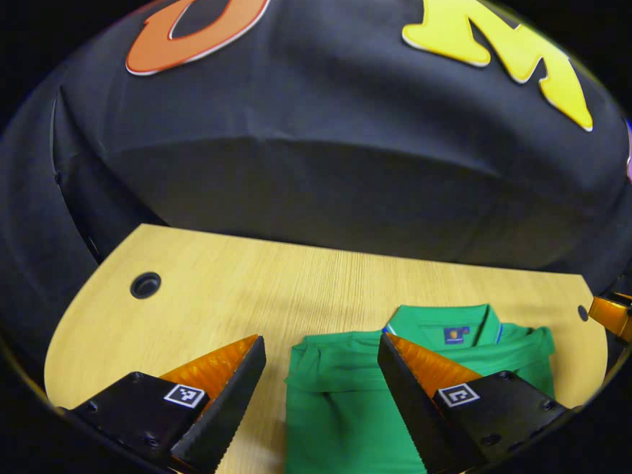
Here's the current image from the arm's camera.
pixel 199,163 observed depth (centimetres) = 27.8
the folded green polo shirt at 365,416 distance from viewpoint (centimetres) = 14.3
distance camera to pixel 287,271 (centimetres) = 30.4
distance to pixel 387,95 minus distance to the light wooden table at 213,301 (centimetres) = -6.2
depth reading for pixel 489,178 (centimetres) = 22.2
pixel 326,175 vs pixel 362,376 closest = pixel 362,376
